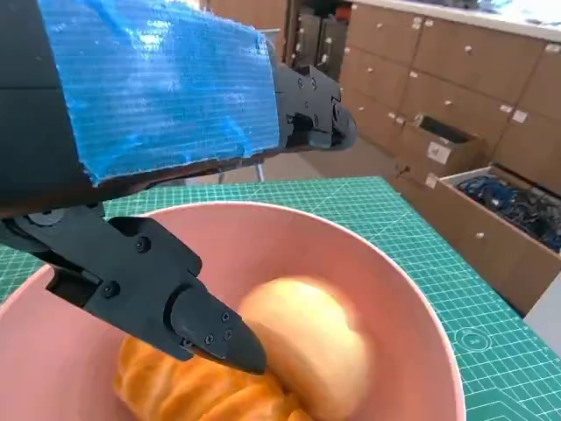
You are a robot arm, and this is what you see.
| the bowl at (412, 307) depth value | 16.8 cm. |
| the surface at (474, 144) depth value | 151.9 cm. |
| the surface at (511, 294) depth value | 122.5 cm. |
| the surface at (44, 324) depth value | 15.5 cm. |
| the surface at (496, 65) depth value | 145.3 cm. |
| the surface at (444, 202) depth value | 142.8 cm. |
